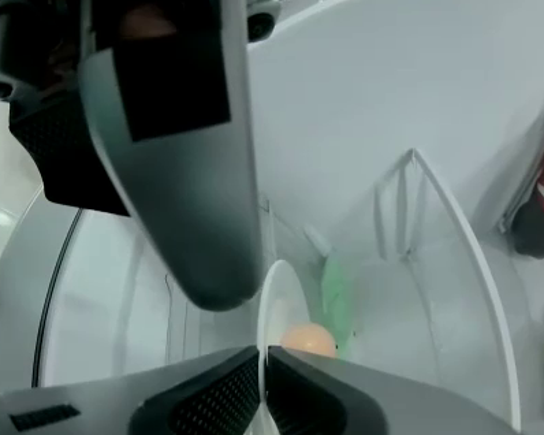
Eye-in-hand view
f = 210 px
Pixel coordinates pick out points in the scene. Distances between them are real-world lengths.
Query: Quick check: how far is pixel [377, 140] from pixel [408, 148]?
Result: around 1.5 inches
Query: Tell me how far into the scene pixel [453, 214] sits, measured from the camera.
Result: around 5.6 inches
Query: Ranking pixel [451, 183] and pixel [377, 140] by distance from the camera, which comes out farther?
Result: pixel [451, 183]
